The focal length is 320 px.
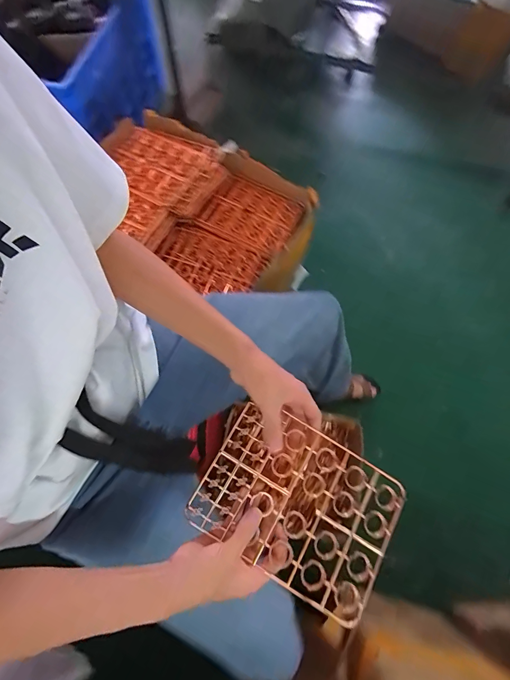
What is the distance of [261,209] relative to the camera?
2.618 feet

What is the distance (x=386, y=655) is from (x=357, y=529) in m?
0.439

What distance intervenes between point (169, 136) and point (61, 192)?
0.644 meters

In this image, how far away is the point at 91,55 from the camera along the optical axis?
1.133 metres

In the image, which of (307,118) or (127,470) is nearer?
(127,470)

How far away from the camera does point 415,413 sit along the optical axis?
1.265 meters

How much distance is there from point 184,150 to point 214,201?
13.1 centimetres

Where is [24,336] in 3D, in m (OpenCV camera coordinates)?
(-0.207, -0.004, 0.290)

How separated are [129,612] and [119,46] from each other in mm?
1629

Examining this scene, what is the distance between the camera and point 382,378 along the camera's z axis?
127.9 cm

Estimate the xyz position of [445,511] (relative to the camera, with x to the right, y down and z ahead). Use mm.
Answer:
(602, 542, 1024)

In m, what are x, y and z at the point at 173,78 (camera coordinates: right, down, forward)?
(-0.324, -1.036, 1.283)

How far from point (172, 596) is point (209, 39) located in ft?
6.226

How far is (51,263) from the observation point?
0.913 feet

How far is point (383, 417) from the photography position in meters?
1.282

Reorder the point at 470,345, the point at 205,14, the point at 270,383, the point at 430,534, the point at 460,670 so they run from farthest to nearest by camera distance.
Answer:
the point at 205,14
the point at 470,345
the point at 430,534
the point at 460,670
the point at 270,383

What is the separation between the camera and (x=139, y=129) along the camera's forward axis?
2.597ft

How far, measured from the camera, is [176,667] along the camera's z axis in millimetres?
848

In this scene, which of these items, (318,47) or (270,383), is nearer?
(270,383)

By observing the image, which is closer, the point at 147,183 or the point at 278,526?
the point at 278,526

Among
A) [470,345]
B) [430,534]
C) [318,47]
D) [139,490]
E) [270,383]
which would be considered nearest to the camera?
[270,383]

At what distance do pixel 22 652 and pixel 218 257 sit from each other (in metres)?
0.687

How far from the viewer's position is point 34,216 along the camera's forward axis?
256 millimetres
